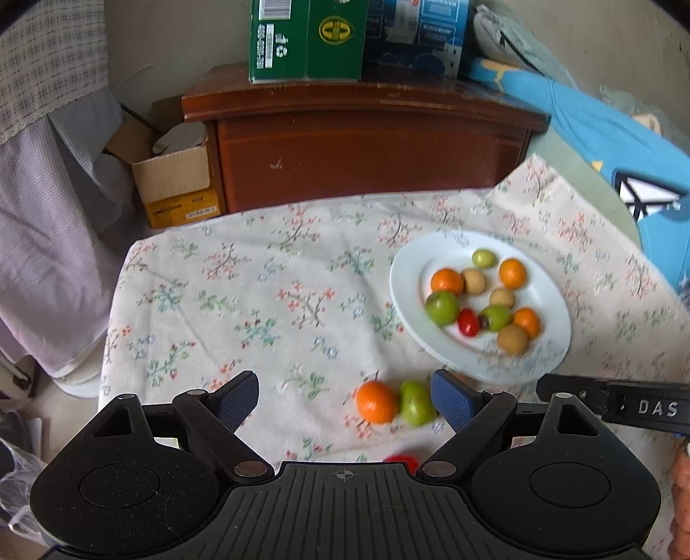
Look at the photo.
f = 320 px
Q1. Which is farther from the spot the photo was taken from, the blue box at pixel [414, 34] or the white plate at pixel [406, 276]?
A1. blue box

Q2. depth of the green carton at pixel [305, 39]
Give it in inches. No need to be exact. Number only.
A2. 9

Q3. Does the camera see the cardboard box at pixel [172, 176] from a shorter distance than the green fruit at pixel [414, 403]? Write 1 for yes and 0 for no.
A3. 0

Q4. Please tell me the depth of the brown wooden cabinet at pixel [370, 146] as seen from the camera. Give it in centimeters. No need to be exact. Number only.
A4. 35

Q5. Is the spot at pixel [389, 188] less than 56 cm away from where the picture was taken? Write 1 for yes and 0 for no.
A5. 1

